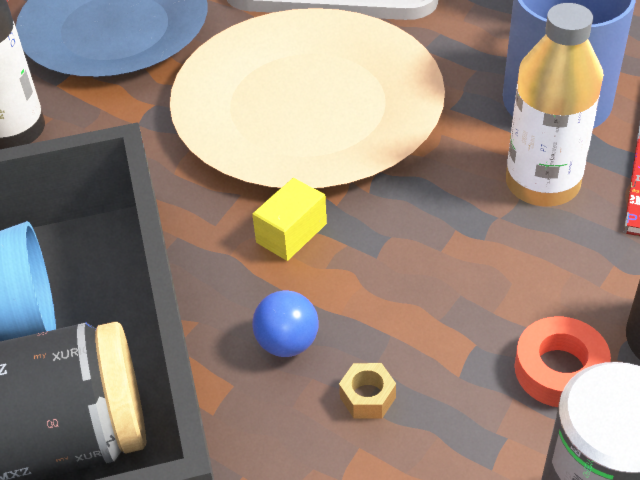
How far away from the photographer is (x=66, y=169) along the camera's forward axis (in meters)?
0.771

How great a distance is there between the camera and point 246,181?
2.650 feet

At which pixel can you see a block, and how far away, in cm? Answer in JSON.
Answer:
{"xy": [290, 218], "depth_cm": 75.7}

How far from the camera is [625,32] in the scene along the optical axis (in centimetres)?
79.8

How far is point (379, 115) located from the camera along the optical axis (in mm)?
872

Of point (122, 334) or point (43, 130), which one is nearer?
point (122, 334)

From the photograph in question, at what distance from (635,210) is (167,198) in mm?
358

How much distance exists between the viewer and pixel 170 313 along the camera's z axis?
651 millimetres

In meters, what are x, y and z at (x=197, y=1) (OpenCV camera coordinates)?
(-0.114, -0.221, 0.971)

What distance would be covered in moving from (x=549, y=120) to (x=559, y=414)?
0.264 metres

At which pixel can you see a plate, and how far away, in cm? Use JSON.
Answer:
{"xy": [307, 98], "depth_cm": 89.0}

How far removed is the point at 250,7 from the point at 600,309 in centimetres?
44.7

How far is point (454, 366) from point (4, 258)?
1.001 ft

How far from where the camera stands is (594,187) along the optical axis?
81.2 centimetres

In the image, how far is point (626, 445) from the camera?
52.4 centimetres

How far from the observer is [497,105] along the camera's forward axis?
2.886ft

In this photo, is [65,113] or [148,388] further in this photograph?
[65,113]

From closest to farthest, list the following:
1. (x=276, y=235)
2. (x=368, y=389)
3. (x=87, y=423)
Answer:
(x=87, y=423) < (x=368, y=389) < (x=276, y=235)

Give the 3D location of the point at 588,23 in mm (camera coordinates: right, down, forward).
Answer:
(179, -144, 698)
